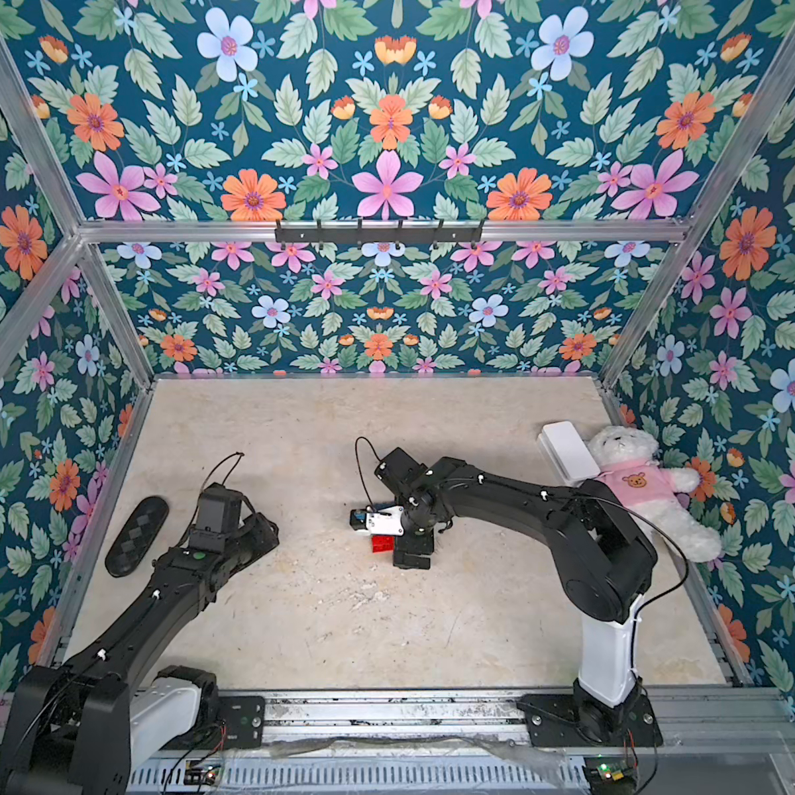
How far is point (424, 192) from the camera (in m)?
0.902
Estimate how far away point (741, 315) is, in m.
0.850
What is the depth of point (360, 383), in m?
1.213
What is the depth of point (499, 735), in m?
0.743
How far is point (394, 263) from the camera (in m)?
1.026
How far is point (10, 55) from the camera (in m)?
0.738
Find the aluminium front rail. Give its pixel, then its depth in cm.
(331, 727), 76.1 cm
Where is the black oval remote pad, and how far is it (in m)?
(148, 520), 0.942 m
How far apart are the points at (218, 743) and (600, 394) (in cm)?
109.5
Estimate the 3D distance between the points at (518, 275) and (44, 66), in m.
0.918
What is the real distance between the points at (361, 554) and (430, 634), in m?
0.188
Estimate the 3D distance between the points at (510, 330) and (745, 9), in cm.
62.5
